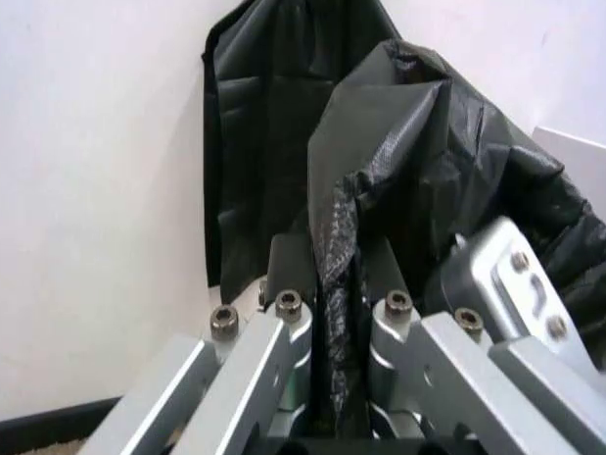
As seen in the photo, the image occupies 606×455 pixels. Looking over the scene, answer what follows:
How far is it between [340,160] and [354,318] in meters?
0.040

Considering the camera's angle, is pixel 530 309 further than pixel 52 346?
No

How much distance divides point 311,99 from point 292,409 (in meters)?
0.380

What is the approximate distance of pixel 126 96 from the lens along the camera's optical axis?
0.379 m

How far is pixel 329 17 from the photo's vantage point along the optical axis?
0.408m

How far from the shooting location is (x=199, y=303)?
49.8cm

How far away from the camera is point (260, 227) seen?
1.509ft

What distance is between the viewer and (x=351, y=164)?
10.5 centimetres

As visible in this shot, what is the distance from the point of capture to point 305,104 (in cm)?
42.8

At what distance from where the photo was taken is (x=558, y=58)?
0.607 metres

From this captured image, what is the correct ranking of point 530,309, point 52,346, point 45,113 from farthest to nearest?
1. point 52,346
2. point 45,113
3. point 530,309

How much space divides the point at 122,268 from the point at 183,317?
0.351 feet

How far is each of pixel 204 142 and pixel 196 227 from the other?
0.313ft

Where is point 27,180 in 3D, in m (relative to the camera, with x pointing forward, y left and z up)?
(0.370, 0.330, 0.042)

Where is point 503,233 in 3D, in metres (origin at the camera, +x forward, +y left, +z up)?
(0.120, -0.076, -0.002)

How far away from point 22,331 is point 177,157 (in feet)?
0.912

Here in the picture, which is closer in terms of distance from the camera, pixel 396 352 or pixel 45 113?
pixel 396 352

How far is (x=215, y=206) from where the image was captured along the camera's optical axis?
421 mm

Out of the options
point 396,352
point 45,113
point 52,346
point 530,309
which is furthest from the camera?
point 52,346

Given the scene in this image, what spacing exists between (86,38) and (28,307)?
10.92 inches

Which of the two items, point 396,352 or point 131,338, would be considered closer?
point 396,352

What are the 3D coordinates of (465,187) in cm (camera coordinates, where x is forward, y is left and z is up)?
(12.1, -6.2, 1.1)

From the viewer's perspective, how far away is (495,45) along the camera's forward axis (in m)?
0.546
